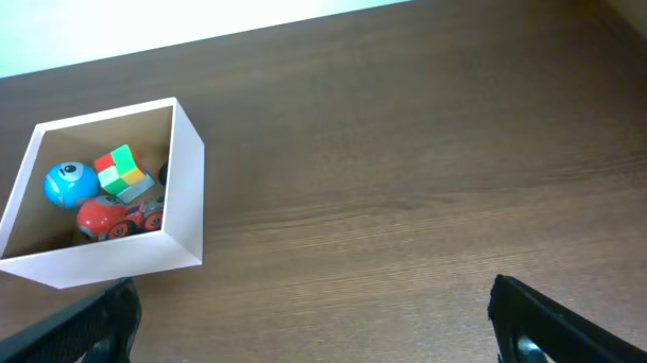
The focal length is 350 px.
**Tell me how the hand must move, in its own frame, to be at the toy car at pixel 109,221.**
left: 23.9 centimetres; down: 15.6 centimetres; forward: 27.7 centimetres

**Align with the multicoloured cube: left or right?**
left

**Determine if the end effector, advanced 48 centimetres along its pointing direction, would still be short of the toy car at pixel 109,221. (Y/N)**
N

